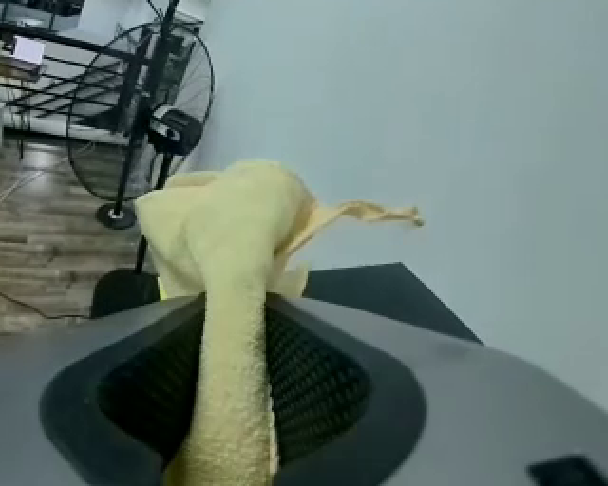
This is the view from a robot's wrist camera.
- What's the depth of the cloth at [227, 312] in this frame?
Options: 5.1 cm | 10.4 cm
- 10.4 cm
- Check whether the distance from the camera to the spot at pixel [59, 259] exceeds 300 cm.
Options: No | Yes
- No
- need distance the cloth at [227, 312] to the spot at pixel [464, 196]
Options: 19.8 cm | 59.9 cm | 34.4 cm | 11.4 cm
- 59.9 cm
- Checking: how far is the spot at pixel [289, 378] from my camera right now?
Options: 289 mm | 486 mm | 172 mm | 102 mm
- 102 mm
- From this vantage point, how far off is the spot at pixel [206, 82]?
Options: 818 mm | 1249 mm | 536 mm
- 1249 mm
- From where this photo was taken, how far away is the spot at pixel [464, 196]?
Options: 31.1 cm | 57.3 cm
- 57.3 cm
